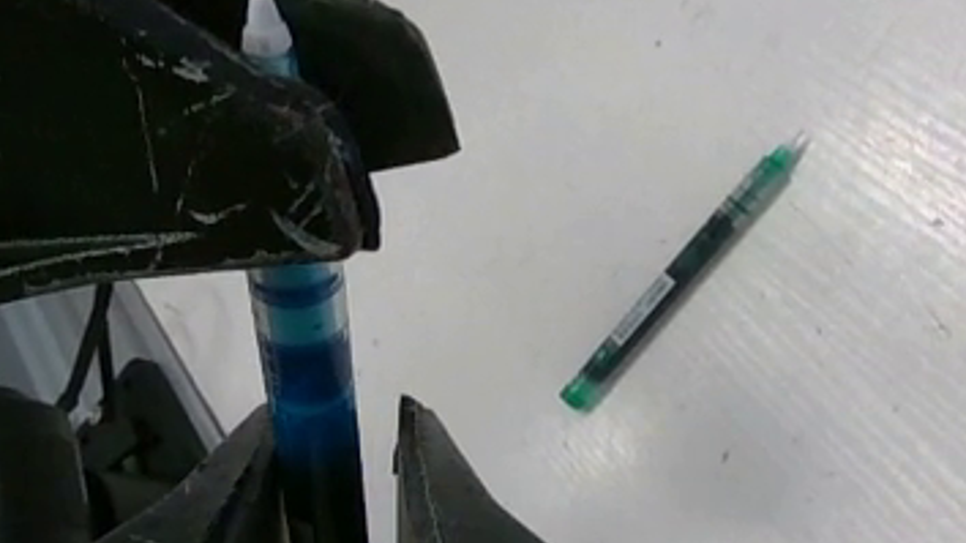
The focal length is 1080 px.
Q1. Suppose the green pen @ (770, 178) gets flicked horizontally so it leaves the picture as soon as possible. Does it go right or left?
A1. right

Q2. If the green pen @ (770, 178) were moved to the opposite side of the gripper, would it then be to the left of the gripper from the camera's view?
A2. yes

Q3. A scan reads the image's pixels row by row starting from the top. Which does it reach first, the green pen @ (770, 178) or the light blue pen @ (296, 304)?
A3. the green pen

